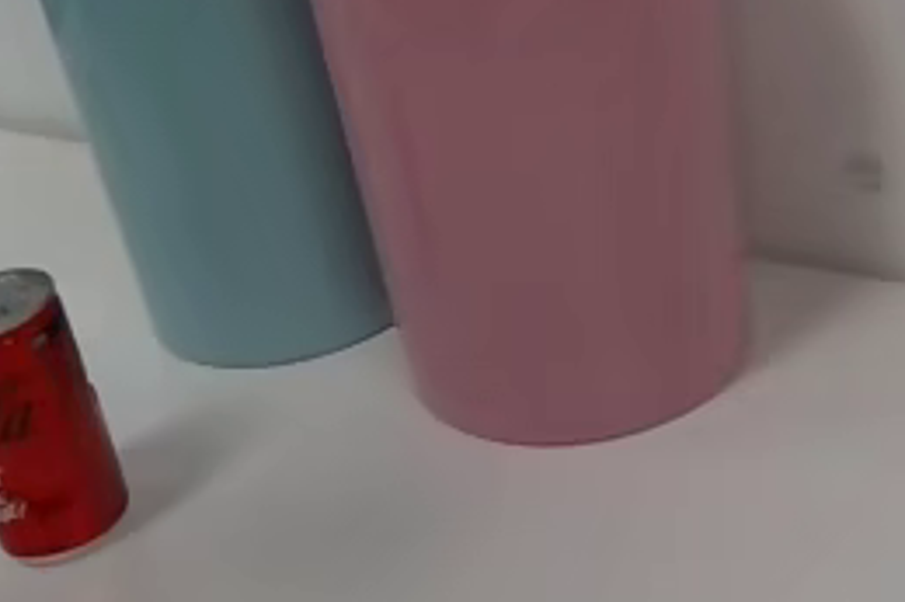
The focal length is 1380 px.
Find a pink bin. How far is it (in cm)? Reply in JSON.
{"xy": [527, 74], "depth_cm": 46.8}
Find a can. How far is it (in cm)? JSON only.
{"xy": [19, 398], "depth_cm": 49.3}
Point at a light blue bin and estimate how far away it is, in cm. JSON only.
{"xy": [179, 12], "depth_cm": 55.3}
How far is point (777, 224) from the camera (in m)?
0.63
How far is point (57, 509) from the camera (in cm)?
51.5
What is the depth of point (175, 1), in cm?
55.1
